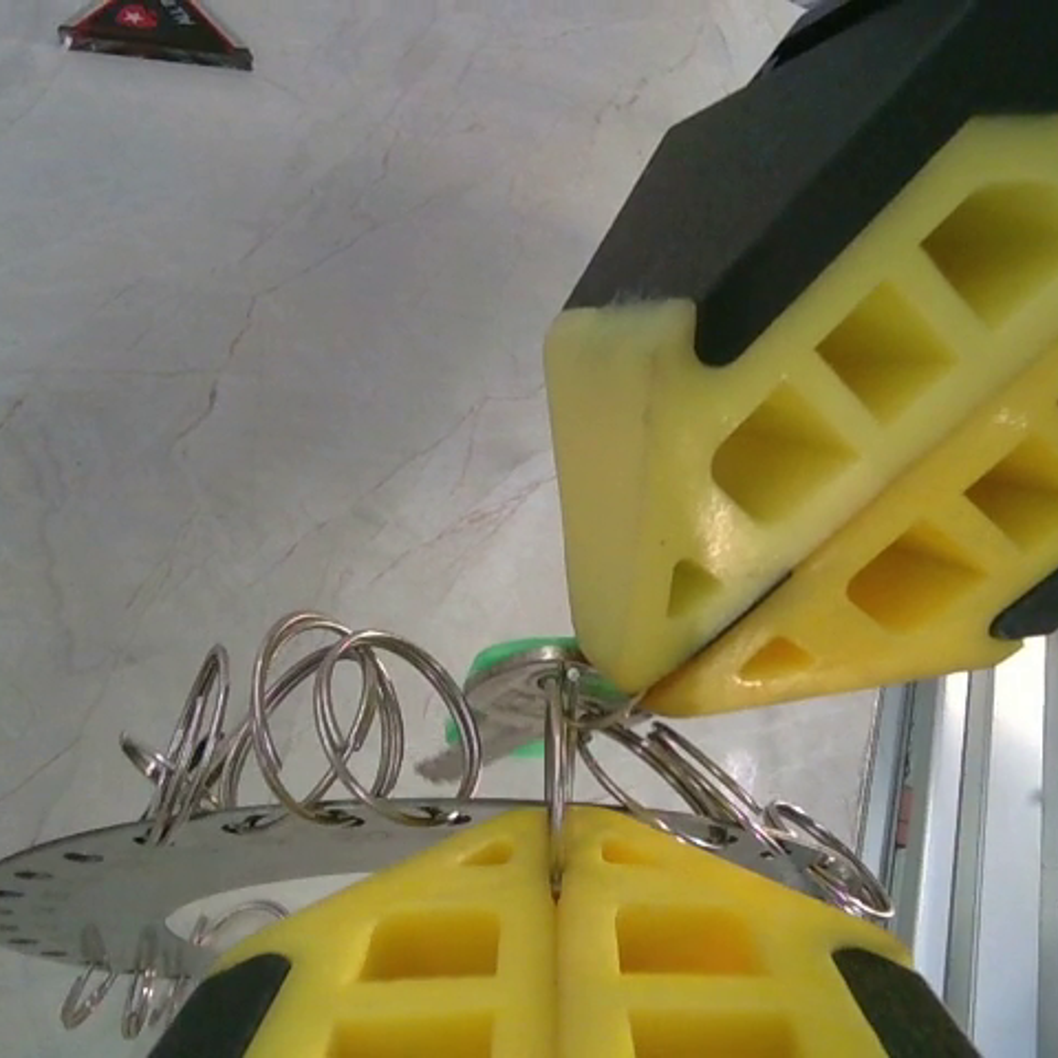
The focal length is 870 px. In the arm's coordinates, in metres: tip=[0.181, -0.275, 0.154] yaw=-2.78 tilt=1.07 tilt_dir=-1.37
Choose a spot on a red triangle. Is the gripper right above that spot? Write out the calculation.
Red triangle: at (197, 34)
Spot straight below the gripper: (402, 995)
Offset right in the image ≈ -0.115 m
Offset up in the image ≈ 0.342 m
Image right, in the arm's axes = (cos(yaw), sin(yaw)) = (cos(-2.78), sin(-2.78)) = (-0.935, -0.354)
Image up, in the arm's axes = (-sin(yaw), cos(yaw)) = (0.354, -0.935)
Move = offset right * image right + offset up * image up = -0.115 * (-0.935, -0.354) + 0.342 * (0.354, -0.935) = (0.229, -0.279) m
New position = tip + move = (0.181, -0.275) + (0.229, -0.279) = (0.410, -0.554) m
Length of the move = sqrt(0.229^2 + (-0.279)^2) = 0.361 m
Lined up (within 0.02 m)? 0.361 >= 0.02, so no
